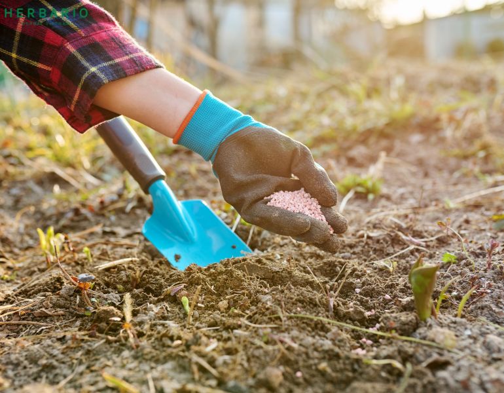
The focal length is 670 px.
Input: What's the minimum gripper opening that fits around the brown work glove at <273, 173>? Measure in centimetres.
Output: 9.7 centimetres
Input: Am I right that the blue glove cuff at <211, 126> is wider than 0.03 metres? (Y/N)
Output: Y
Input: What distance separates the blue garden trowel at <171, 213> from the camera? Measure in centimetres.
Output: 84.0 centimetres
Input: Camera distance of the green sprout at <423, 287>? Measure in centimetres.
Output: 58.4 centimetres
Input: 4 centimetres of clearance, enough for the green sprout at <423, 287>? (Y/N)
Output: Y
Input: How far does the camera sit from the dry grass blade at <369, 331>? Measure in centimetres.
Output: 60.3 centimetres
